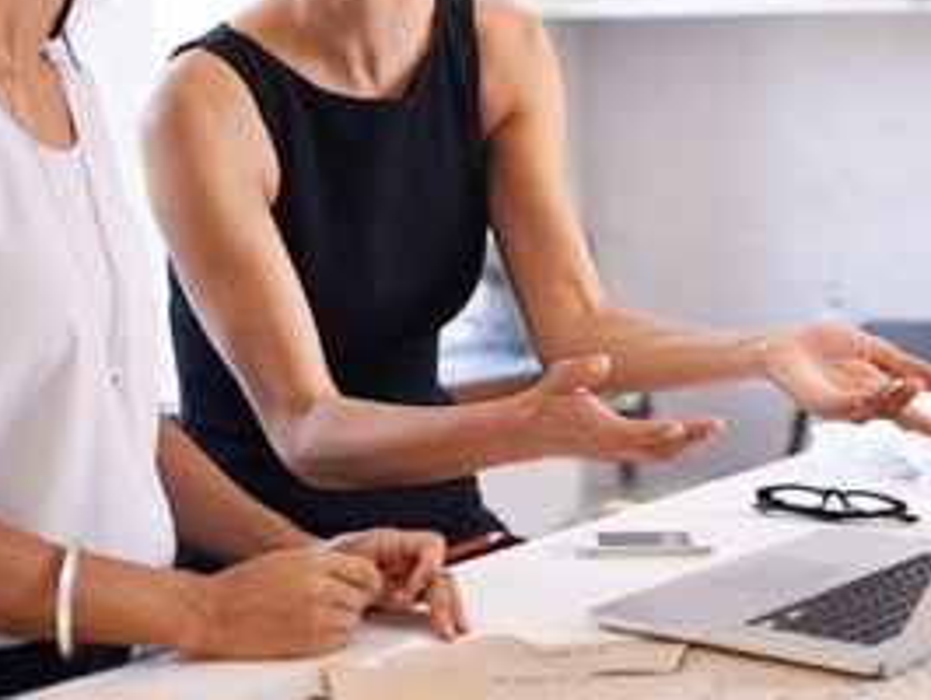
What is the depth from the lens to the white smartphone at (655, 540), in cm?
201.6
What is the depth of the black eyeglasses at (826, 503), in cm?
218.8
